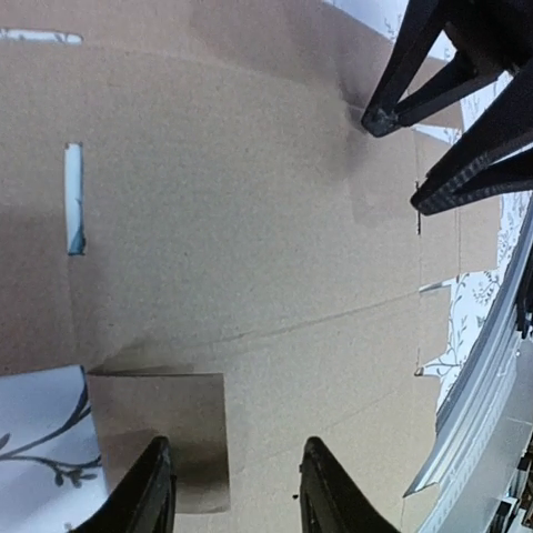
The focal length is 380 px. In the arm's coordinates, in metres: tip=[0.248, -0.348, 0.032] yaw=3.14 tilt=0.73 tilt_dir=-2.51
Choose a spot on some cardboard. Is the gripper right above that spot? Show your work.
Cardboard: at (134, 408)
Where the gripper would land: (224, 446)
Error right in the picture ~ -0.020 m
Error up in the picture ~ 0.011 m
Picture right, in the arm's axes = (cos(yaw), sin(yaw)) = (cos(3.14), sin(3.14)) = (-1.000, 0.002)
Picture up, in the arm's axes = (-sin(yaw), cos(yaw)) = (-0.002, -1.000)
Move = error right * picture right + error up * picture up = -0.020 * (-1.000, 0.002) + 0.011 * (-0.002, -1.000) = (0.020, -0.011) m
Target = tip + move = (0.248, -0.348) + (0.020, -0.011) = (0.268, -0.359) m
Distance to move = sqrt(0.020**2 + (-0.011)**2) = 0.023 m
Lined up (within 0.02 m)? 0.023 >= 0.02, so no
